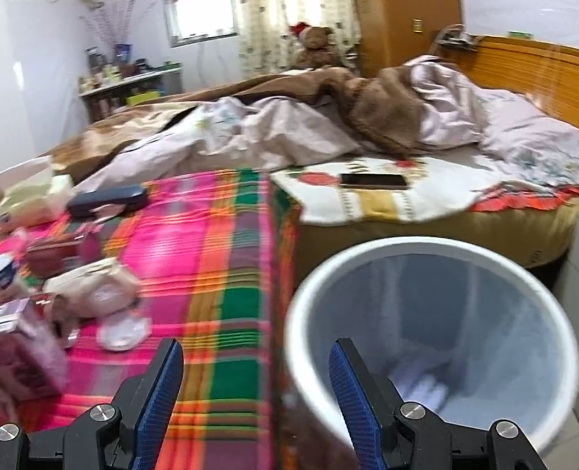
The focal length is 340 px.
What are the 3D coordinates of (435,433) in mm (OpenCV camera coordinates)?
(37, 46, 65)

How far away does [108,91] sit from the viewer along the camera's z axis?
2.213 m

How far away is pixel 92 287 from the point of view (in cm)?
25.1

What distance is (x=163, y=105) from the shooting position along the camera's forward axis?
5.102 ft

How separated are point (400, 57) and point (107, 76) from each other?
6.885 ft

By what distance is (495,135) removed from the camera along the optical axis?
34.48 inches

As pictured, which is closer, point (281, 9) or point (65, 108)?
point (65, 108)

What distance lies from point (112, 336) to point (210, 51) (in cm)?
273.6

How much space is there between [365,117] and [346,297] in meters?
0.710

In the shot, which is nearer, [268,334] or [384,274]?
[268,334]

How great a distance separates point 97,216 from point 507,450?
513mm

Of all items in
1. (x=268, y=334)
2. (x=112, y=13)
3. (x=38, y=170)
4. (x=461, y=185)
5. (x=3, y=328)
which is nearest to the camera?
(x=3, y=328)

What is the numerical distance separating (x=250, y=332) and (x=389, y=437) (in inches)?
7.39

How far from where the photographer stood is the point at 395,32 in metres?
1.669

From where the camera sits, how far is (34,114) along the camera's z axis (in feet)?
5.196

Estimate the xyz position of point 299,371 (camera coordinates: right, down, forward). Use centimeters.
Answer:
(0.7, 8.6, 20.3)

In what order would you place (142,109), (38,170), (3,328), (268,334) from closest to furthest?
(3,328) < (268,334) < (38,170) < (142,109)

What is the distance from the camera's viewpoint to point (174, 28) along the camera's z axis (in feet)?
7.531

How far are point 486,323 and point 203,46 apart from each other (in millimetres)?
2798

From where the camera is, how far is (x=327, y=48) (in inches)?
90.66

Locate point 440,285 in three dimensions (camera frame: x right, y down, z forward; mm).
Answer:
(159, 50, 329)

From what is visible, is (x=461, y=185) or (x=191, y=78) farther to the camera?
(x=191, y=78)

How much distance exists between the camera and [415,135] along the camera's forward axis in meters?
0.896
